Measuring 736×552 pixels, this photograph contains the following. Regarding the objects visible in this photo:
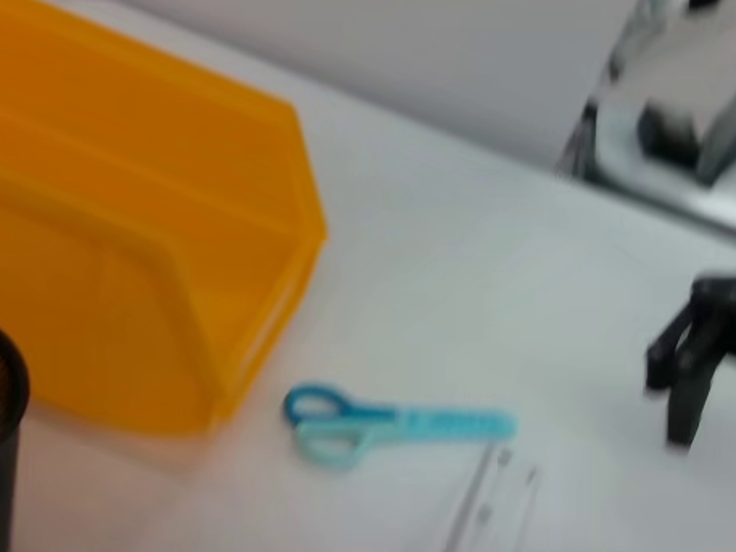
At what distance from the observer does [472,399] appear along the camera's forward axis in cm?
51.8

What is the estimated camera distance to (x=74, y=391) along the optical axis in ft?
1.373

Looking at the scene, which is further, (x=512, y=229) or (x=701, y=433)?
(x=512, y=229)

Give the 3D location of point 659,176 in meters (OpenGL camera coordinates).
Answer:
(0.606, 0.207, -2.050)

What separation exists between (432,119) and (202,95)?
37.0cm

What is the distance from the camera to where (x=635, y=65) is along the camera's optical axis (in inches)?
107.43

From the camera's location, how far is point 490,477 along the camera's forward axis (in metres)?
0.471

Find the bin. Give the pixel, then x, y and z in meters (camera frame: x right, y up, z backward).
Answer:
(123, 221), at (-0.087, 0.019, -0.355)

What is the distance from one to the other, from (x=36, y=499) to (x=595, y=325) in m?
0.354

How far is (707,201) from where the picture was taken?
6.603 ft

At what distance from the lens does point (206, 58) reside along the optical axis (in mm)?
760

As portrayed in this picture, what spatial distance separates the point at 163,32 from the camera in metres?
0.774

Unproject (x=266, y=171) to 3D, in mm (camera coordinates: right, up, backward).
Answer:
(-49, 50, -477)

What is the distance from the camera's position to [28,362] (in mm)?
416

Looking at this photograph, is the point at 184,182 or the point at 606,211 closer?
the point at 184,182

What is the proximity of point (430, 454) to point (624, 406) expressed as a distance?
13.7cm

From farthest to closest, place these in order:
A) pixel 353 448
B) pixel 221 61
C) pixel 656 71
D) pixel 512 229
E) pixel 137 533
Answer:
pixel 656 71 → pixel 221 61 → pixel 512 229 → pixel 353 448 → pixel 137 533

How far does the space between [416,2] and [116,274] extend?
462 millimetres
